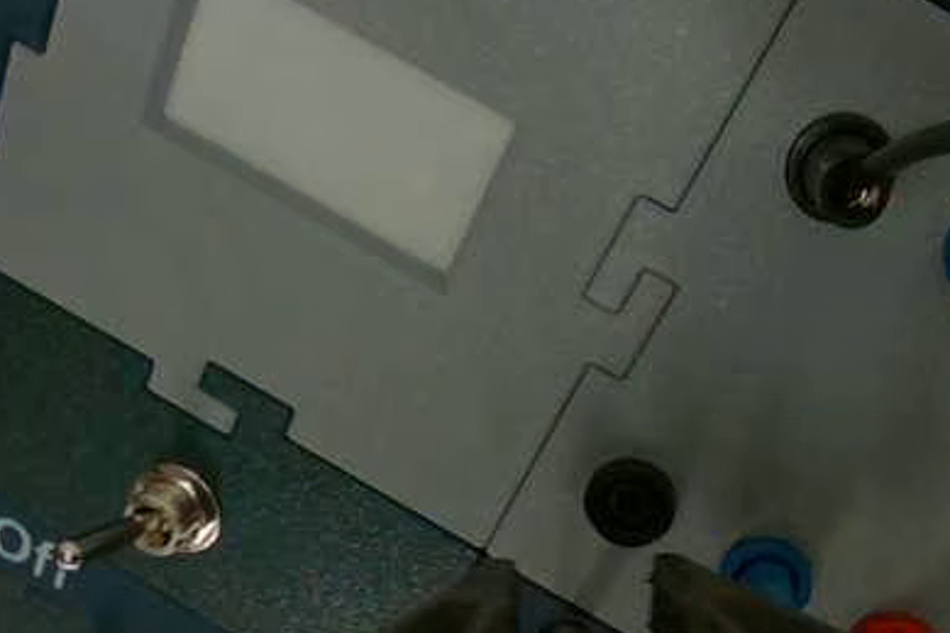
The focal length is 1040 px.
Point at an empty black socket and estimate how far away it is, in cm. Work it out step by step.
Position in the image: (628, 499)
Edges: (596, 468), (663, 536)
Size in pixels = √((663 - 596)² + (536 - 468)²) = 95 px
True size ≈ 1.4 cm
Distance from the camera = focal length × true size / size in pixels = 1040 × 1.4 / 95 = 15.3 cm
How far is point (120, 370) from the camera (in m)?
0.172
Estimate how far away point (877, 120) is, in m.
0.130
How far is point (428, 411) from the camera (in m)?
0.161
